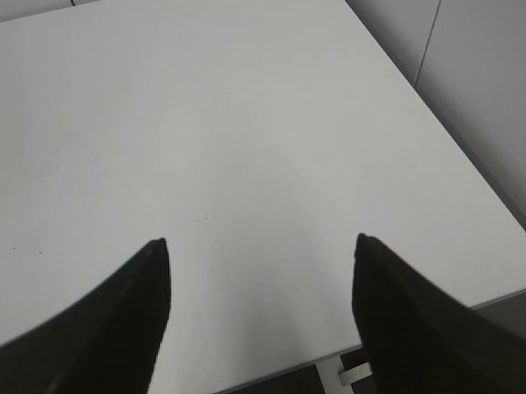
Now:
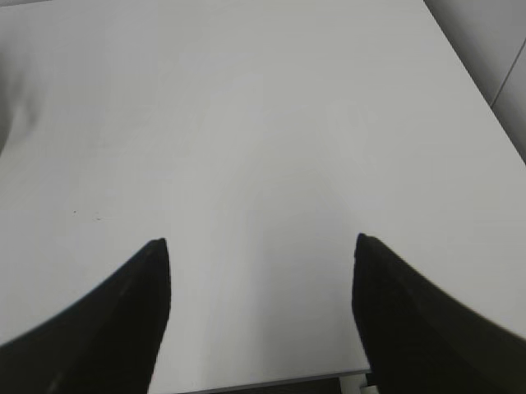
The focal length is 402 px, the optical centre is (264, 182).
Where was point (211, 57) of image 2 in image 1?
[139, 69]
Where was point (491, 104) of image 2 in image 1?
[414, 86]
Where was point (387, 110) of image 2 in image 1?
[319, 100]
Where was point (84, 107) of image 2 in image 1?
[9, 137]
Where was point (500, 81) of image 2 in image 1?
[418, 60]
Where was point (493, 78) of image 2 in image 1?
[411, 59]
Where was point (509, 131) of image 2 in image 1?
[433, 106]
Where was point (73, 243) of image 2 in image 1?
[17, 280]
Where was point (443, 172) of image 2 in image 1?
[378, 153]
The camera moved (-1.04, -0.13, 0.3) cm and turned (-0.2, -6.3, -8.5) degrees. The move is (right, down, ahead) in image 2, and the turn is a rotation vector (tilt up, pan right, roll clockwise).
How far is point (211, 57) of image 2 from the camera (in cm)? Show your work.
Same point in image 1: (139, 69)
Lens distortion: small
With the camera's turn undone = (139, 69) rotated by (0.2, 6.3, 8.5) degrees = (203, 57)
Shift in x = 203 - 211 = -8 px, too small to triangulate
Estimated depth ≈ 52.3 cm
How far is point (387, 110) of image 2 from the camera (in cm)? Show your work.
Same point in image 1: (319, 100)
Lens distortion: small
With the camera's turn undone = (319, 100) rotated by (0.2, 6.3, 8.5) degrees = (377, 109)
Shift in x = 377 - 387 = -10 px
Pixels from centre = 377 - 264 = 113 px
Depth = (focal length * move right - pixels from centre * move ahead) / shift = (402 * (-1.04) - 113 * 0.3) / (-10) = (-418.08 - 33.9) / (-10) = -451.98 / (-10) = 45.2 cm
